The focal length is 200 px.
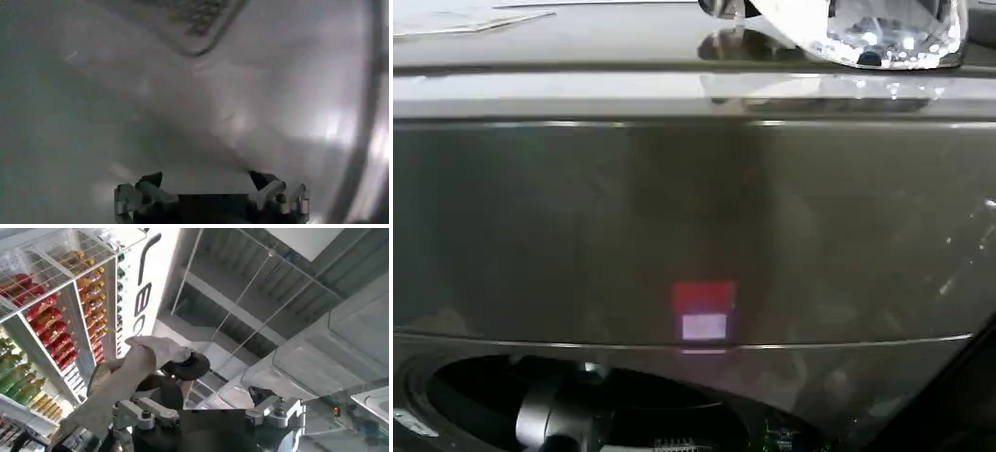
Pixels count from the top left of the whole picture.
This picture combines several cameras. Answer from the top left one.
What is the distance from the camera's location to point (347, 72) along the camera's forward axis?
20.3cm

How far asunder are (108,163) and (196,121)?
0.270 ft

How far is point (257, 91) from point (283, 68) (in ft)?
0.112

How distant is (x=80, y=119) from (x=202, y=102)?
0.329 feet

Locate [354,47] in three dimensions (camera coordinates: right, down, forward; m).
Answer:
(0.161, -0.067, 0.200)

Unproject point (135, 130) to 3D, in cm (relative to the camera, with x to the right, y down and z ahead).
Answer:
(-5.0, 1.3, 16.9)

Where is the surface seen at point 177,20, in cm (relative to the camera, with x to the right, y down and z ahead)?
(-1.5, -7.8, 16.6)

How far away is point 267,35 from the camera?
184 mm

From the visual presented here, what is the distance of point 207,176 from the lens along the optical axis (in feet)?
0.619

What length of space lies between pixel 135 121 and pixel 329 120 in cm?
19.3

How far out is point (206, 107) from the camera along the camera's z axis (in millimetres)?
180

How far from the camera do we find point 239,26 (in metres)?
0.178

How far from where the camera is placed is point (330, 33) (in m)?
0.194

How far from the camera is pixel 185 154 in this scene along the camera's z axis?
181 mm

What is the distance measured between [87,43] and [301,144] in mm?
216

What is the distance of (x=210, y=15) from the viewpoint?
172mm

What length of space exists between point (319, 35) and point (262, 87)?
0.249 feet

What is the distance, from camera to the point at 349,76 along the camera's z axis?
204 mm
